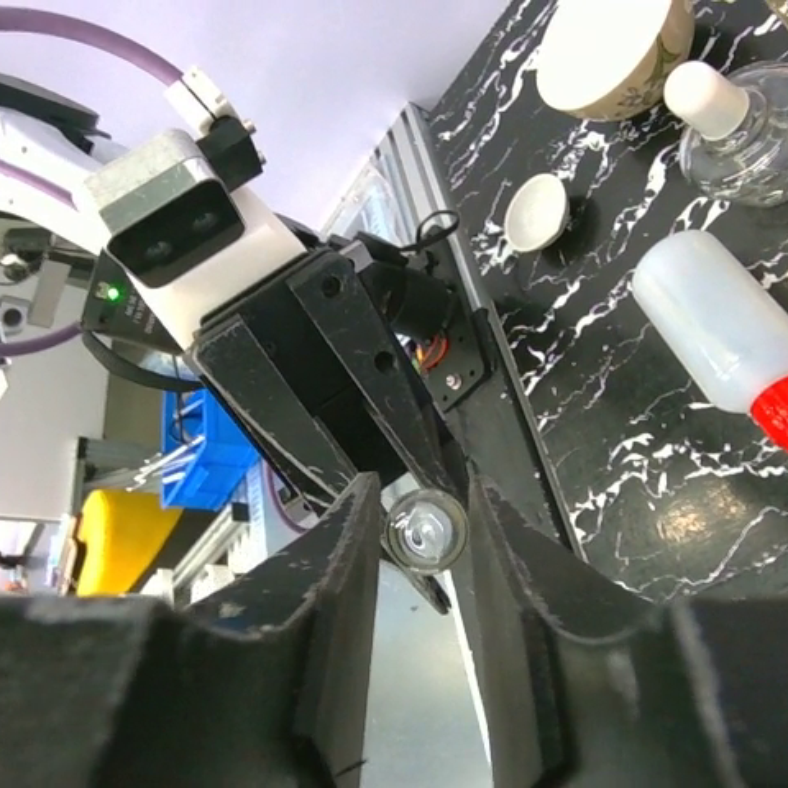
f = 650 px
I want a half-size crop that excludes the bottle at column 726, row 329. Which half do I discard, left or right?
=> Right
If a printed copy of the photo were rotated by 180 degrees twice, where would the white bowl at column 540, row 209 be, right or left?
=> Right
